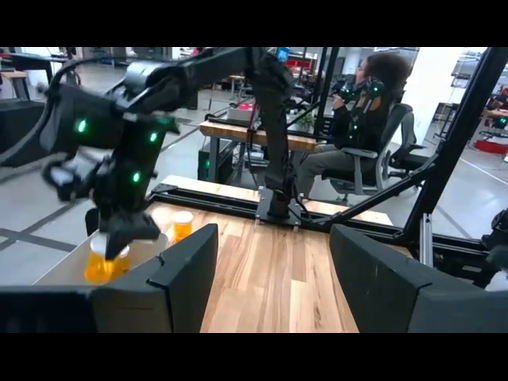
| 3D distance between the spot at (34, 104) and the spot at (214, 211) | 3.11 m |
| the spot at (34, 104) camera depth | 2.69 m |
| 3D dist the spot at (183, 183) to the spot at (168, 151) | 2.84 m |
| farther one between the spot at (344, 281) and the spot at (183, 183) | the spot at (183, 183) |
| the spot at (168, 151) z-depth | 3.49 m |
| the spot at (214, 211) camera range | 0.74 m |
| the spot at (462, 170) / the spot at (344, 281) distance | 5.60 m |
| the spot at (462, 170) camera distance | 4.40 m |
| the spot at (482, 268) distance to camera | 0.68 m |
